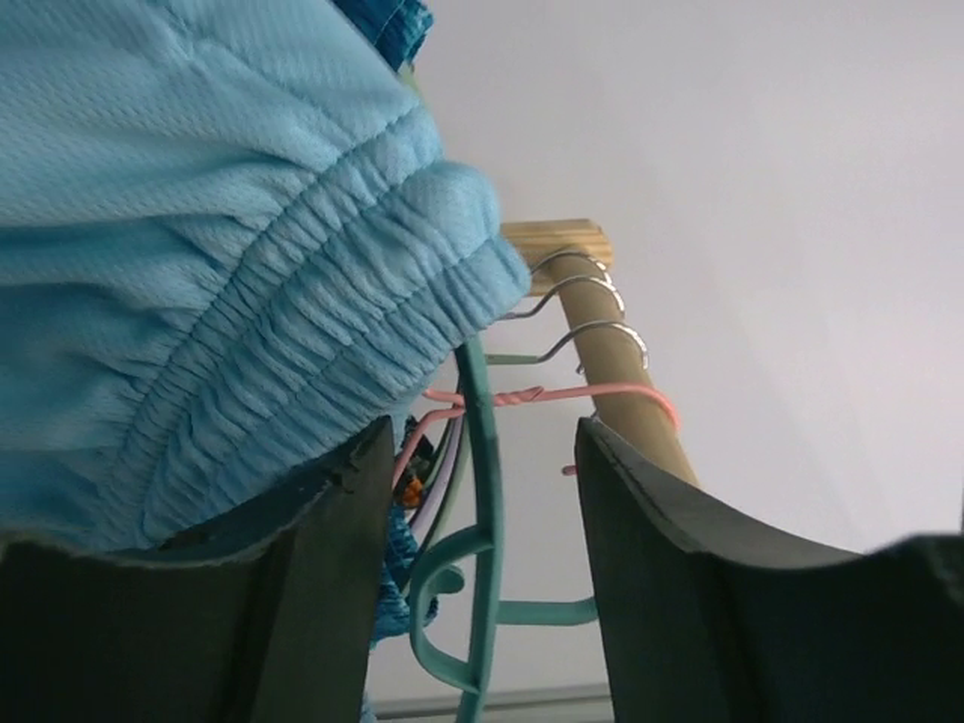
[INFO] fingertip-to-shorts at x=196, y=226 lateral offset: Left: 0.056 meters
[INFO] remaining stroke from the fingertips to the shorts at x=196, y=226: 0.012 meters
